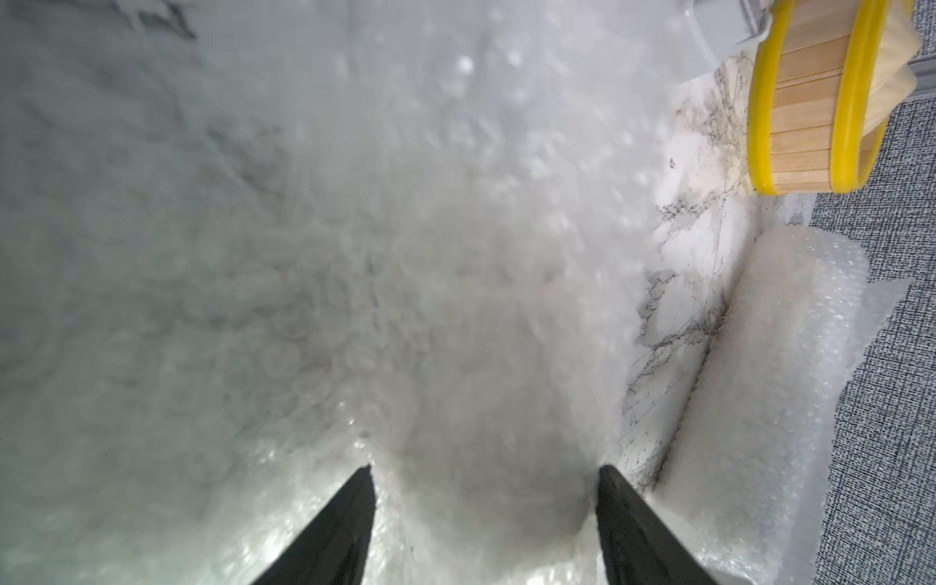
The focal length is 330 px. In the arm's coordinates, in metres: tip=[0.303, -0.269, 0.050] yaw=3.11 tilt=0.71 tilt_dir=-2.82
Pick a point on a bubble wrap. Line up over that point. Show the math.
Bubble wrap: at (739, 492)
Going straight down, the gripper lands at: (415, 421)
Offset right in the image ≈ 0.221 m
Offset up in the image ≈ -0.113 m
Image right, in the arm's axes = (cos(yaw), sin(yaw)) = (cos(3.11), sin(3.11)) = (-1.000, 0.032)
Image up, in the arm's axes = (-sin(yaw), cos(yaw)) = (-0.032, -1.000)
Move = offset right × image right + offset up × image up = 0.221 × (-1.000, 0.032) + (-0.113) × (-0.032, -1.000) = (-0.217, 0.120) m
Target = tip + move = (0.303, -0.269) + (-0.217, 0.120) = (0.086, -0.149) m
Distance to move = √((-0.217)² + 0.120²) = 0.248 m
Lined up before moving (within 0.02 m)? 0.248 ≥ 0.02, so no
